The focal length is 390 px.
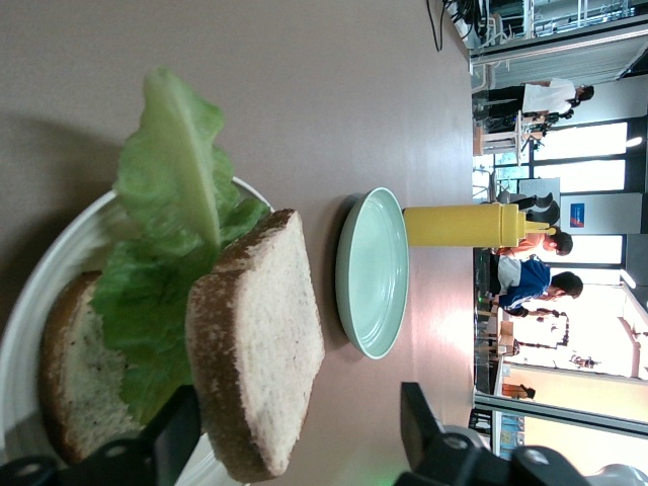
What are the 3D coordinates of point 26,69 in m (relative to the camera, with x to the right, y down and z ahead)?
(-0.123, -0.073, 0.160)

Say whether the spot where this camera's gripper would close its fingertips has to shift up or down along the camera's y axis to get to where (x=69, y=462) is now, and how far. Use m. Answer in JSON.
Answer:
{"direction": "down", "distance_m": 0.029}

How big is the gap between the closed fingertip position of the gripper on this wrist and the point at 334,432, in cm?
28.4

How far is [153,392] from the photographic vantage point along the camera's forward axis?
175 millimetres

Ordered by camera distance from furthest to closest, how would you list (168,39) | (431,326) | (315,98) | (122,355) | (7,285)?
(431,326) → (315,98) → (168,39) → (122,355) → (7,285)

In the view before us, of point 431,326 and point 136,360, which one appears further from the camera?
point 431,326

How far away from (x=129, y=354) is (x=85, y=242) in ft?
0.174

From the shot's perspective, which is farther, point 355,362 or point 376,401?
point 376,401

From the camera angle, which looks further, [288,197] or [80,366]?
[288,197]

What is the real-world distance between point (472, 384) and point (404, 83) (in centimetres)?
112.2

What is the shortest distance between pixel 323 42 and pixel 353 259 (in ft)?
0.751

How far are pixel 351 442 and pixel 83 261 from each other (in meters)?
0.384

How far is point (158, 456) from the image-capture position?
0.116 metres

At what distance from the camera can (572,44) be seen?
114.8cm

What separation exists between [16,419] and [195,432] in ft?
0.222

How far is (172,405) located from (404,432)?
8.3 centimetres

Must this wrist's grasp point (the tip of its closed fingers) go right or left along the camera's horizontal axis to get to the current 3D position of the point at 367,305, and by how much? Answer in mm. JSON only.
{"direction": "right", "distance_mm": 60}

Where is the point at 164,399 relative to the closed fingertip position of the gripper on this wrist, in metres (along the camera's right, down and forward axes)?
(-0.063, 0.006, 0.011)

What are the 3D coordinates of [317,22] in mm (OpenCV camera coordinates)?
(-10, -218, 379)

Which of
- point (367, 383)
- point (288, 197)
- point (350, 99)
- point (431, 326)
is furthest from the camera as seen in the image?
point (431, 326)

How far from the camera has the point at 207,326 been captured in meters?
0.127

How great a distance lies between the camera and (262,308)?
14.7cm

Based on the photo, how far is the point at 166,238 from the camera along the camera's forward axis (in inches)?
7.10

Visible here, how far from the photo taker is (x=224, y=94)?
0.264m

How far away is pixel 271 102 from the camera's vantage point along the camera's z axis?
312 mm

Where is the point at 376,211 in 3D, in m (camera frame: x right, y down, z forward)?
(0.061, -0.046, 0.494)

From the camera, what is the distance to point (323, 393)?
0.391 m
